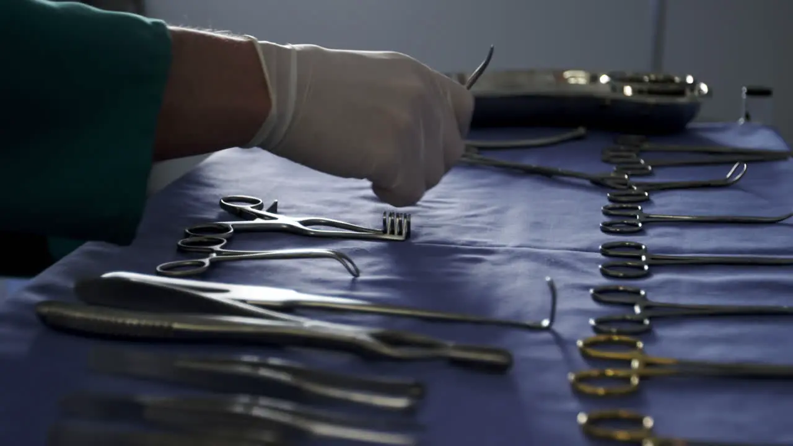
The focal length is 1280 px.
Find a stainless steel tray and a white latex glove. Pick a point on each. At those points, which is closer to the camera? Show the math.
Stainless steel tray: at (588, 98), depth ~ 110.2 cm
White latex glove: at (364, 116), depth ~ 75.7 cm
Comparison: 75.7 < 110.2
Closer to the camera: white latex glove
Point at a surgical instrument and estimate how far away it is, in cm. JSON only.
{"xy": [265, 332], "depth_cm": 59.1}
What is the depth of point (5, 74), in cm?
65.0
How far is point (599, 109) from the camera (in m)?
1.095
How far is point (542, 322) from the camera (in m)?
0.637
